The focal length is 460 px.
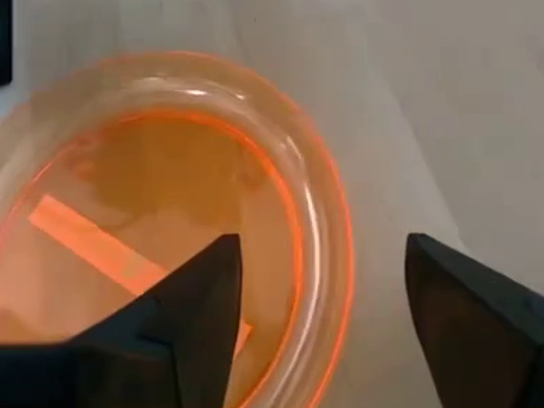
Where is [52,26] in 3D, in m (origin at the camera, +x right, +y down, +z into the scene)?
(-0.101, -0.082, 0.208)

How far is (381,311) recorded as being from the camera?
13.3cm

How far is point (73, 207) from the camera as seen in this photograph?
0.561 ft

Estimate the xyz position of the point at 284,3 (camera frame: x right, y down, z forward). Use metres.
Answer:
(0.005, -0.079, 0.178)

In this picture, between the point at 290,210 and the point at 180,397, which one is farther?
the point at 290,210

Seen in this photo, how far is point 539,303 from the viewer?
71mm

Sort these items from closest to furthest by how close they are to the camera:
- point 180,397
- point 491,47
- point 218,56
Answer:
point 180,397 < point 491,47 < point 218,56

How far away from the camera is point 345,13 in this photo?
0.169m

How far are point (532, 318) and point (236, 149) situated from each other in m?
0.114

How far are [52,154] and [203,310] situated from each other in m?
0.138

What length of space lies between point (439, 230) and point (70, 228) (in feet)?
0.418

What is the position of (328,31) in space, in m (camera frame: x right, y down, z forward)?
(0.021, -0.064, 0.168)

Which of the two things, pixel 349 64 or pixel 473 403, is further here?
pixel 349 64

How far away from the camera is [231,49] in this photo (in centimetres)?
17.7

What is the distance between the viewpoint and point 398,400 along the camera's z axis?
125 mm

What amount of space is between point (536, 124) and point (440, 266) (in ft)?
0.263

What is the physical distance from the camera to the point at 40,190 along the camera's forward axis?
0.582ft

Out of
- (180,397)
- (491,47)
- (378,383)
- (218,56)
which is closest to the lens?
(180,397)

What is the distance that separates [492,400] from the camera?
0.071m

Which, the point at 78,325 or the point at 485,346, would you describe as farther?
the point at 78,325

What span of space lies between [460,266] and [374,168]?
0.065 metres

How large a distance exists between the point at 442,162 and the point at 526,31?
5.5 centimetres

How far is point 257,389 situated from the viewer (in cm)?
13.4
